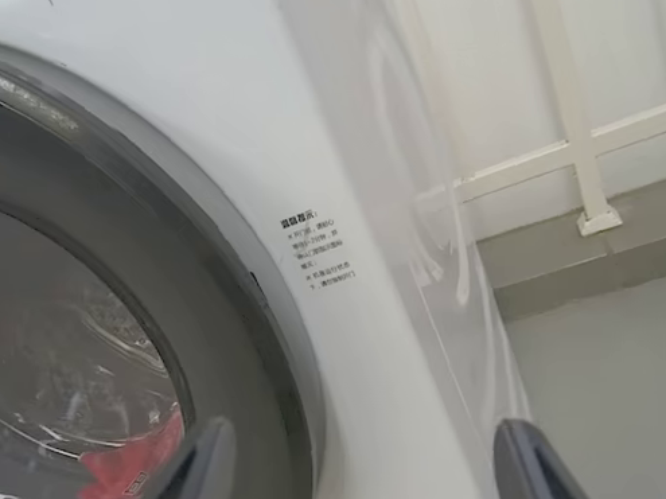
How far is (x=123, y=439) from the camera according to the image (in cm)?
56.0

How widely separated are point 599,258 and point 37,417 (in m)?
0.955

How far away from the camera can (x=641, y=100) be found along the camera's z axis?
1.242 metres

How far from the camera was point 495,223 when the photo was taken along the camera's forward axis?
1375mm

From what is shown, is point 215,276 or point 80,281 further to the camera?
point 80,281

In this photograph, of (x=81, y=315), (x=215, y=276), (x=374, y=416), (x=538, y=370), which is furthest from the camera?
(x=538, y=370)

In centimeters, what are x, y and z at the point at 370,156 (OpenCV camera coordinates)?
(2.2, -5.6, 42.8)

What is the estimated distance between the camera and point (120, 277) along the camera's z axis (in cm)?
38.9

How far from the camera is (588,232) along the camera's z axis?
126.8 cm

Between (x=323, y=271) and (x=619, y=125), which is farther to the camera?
(x=619, y=125)

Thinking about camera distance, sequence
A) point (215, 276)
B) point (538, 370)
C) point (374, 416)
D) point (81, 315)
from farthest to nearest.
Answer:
point (538, 370)
point (81, 315)
point (374, 416)
point (215, 276)

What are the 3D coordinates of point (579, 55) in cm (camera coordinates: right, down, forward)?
(42.9, -33.4, 123.6)

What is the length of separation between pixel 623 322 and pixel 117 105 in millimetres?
950

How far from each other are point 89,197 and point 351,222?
5.55 inches

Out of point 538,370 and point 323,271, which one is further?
point 538,370

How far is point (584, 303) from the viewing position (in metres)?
1.219

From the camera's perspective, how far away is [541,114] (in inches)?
49.62

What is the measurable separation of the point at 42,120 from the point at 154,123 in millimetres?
60

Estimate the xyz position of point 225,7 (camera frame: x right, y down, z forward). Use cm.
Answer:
(-5.4, -11.7, 35.5)

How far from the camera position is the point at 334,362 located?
416 millimetres

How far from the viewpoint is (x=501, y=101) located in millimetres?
1265

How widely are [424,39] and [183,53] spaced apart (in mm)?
919

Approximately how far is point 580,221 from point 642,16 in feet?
1.164
